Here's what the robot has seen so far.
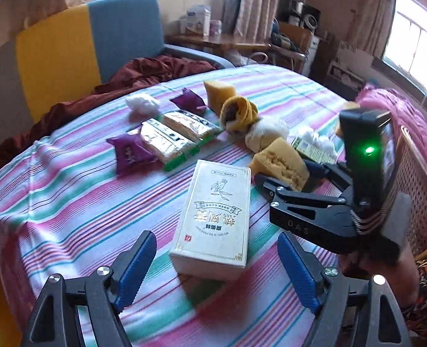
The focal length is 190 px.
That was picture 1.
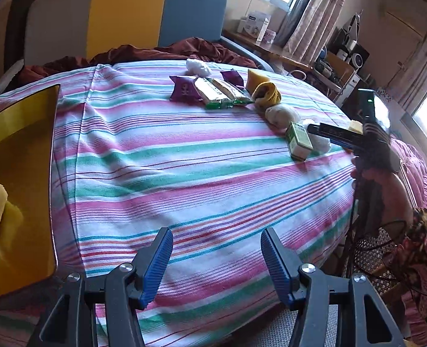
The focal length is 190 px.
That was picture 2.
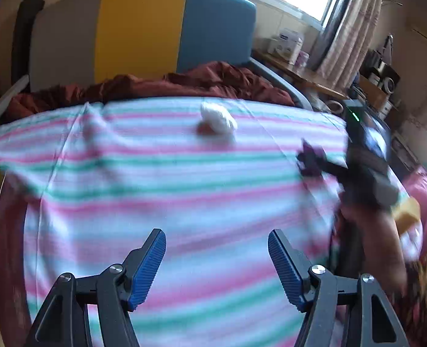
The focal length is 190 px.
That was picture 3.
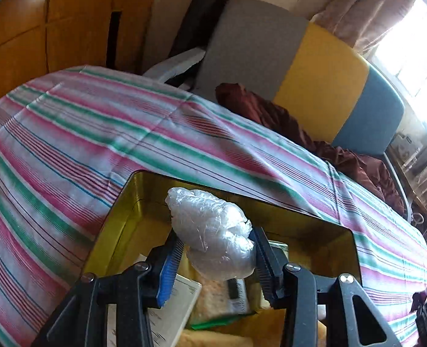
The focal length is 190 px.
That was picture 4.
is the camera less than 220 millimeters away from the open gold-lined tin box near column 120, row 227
Yes.
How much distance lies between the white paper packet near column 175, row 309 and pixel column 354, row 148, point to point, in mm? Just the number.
1085
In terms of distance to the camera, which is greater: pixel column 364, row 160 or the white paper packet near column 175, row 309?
pixel column 364, row 160
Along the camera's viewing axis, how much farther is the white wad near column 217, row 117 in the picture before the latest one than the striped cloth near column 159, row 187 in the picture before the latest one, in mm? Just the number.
85
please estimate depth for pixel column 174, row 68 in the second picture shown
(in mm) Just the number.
417
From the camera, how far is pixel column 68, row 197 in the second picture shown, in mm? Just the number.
151
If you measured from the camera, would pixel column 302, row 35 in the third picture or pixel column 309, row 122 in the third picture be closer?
pixel column 309, row 122 in the third picture
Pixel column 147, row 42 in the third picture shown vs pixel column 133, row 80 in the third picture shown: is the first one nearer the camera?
No.
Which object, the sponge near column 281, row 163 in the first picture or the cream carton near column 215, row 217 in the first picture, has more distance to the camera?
sponge
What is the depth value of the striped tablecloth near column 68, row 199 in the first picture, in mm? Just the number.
188
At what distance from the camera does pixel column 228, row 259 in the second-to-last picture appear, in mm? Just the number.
166
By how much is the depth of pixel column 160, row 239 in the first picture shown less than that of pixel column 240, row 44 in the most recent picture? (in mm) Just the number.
520
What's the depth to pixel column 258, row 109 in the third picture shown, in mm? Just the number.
411
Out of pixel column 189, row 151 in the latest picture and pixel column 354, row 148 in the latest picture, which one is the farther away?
pixel column 354, row 148 in the latest picture
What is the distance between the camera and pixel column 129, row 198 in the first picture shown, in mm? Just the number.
202
